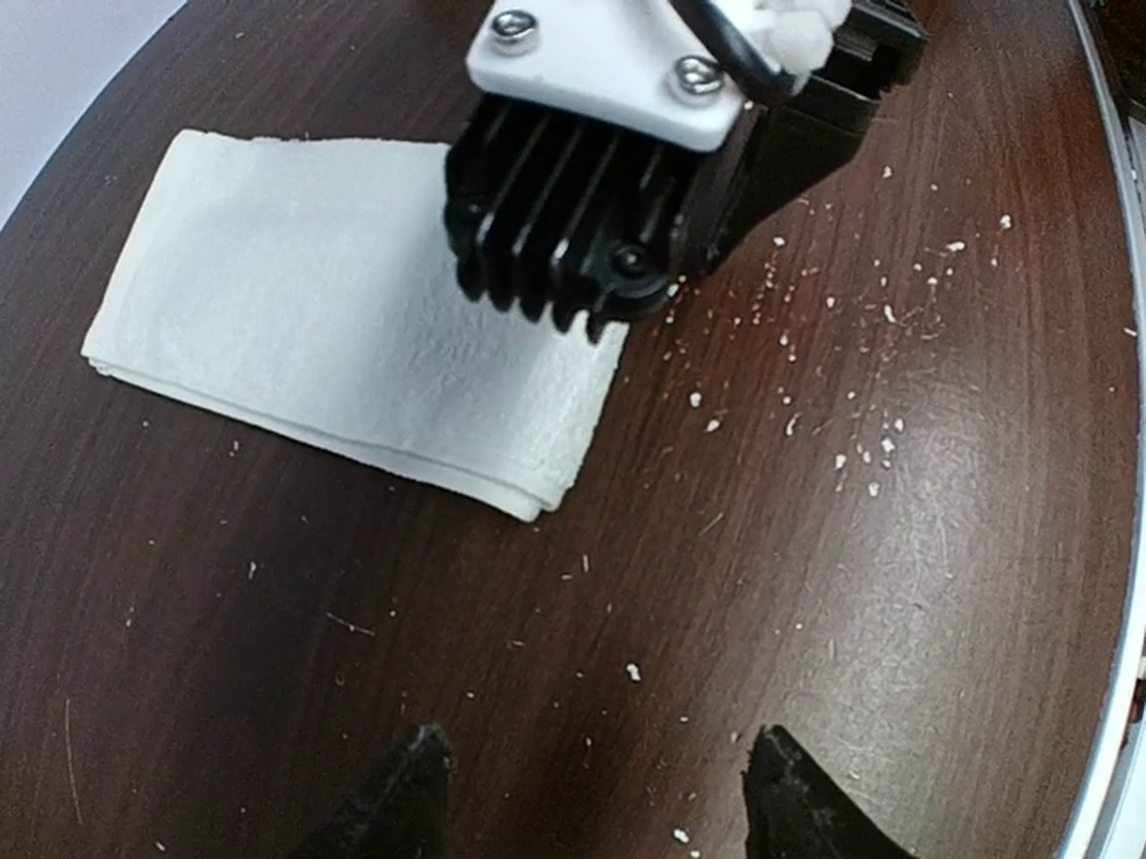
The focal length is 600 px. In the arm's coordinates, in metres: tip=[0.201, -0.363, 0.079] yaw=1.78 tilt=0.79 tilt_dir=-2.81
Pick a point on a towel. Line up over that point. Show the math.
Towel: at (283, 296)
Where the gripper would land: (623, 723)
Error right in the image ≈ -0.122 m
Error up in the image ≈ 0.141 m
Image right, in the arm's axes = (cos(yaw), sin(yaw)) = (cos(1.78), sin(1.78)) = (-0.208, 0.978)
Image up, in the arm's axes = (-sin(yaw), cos(yaw)) = (-0.978, -0.208)
Move = error right × image right + error up × image up = -0.122 × (-0.208, 0.978) + 0.141 × (-0.978, -0.208) = (-0.113, -0.149) m
Goal = tip + move = (0.201, -0.363) + (-0.113, -0.149) = (0.088, -0.512) m
Distance to move = √((-0.113)² + (-0.149)²) = 0.187 m
Lined up before the move (within 0.02 m)? 0.187 ≥ 0.02, so no
